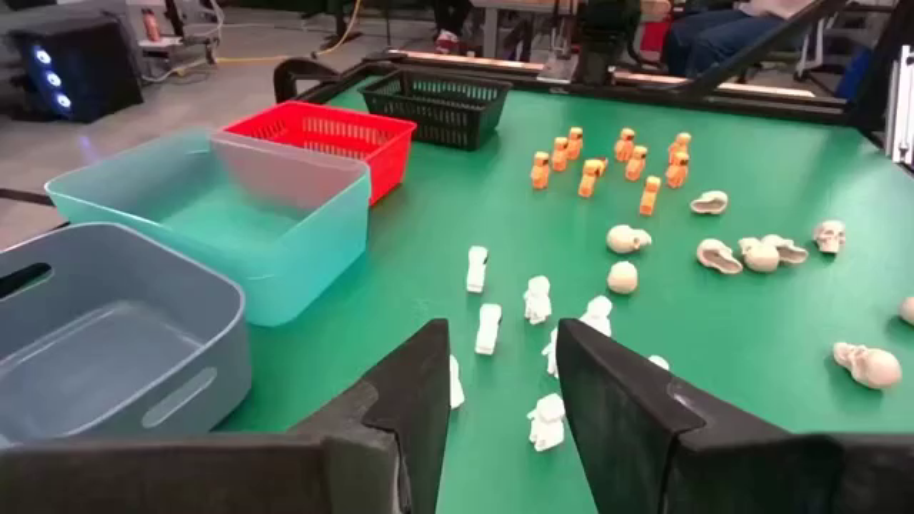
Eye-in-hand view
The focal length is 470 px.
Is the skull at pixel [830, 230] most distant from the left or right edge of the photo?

left

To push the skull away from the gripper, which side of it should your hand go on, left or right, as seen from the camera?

left

